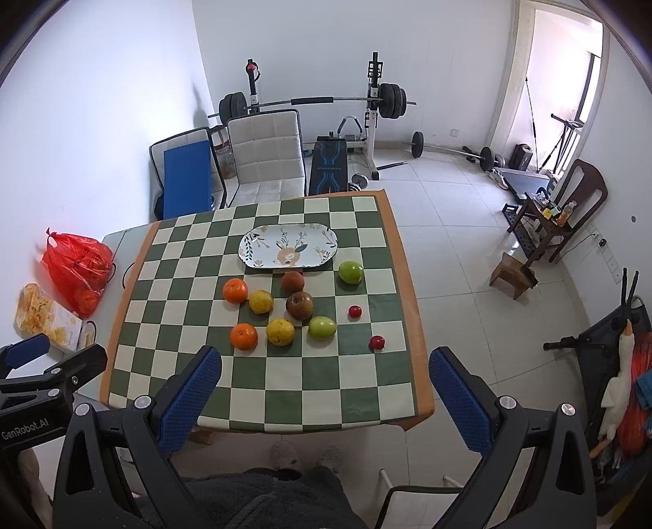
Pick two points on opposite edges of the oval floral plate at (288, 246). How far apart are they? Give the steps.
True size ≈ 27.4 cm
Edge pixels: (238, 247), (337, 244)
Apparent size = √((337 - 238)² + (247 - 244)²) = 99 px
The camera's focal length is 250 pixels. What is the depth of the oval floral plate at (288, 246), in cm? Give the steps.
Distance = focal length · true size / apparent size = 250 · 27.4 / 99 = 69.2 cm
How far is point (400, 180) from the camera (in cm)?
201.7
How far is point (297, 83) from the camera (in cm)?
171.3
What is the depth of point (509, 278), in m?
1.271
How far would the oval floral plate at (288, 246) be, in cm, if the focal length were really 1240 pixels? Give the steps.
Distance = focal length · true size / apparent size = 1240 · 27.4 / 99 = 343.2 cm
